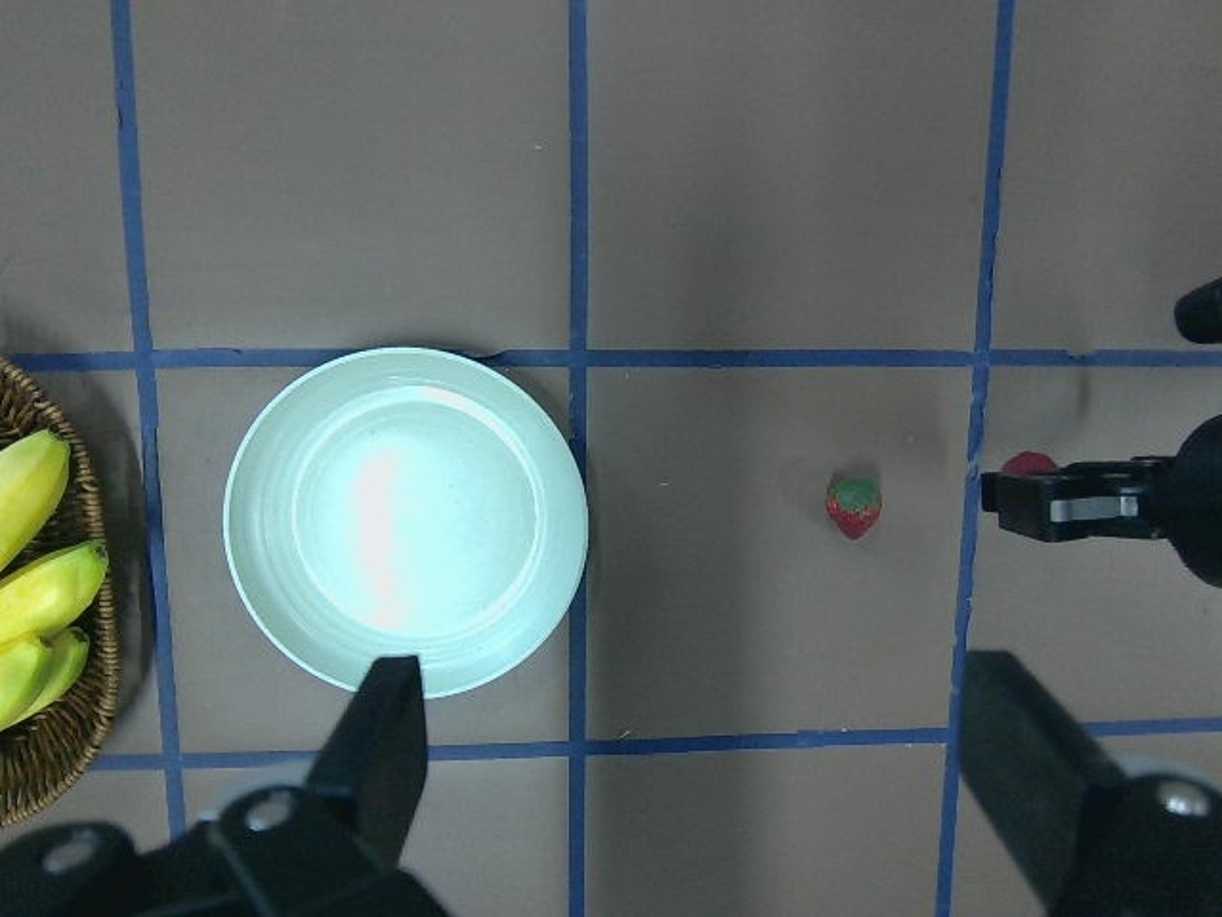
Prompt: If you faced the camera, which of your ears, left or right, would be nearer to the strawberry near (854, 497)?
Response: left

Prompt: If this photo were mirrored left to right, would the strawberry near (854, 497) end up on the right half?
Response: no

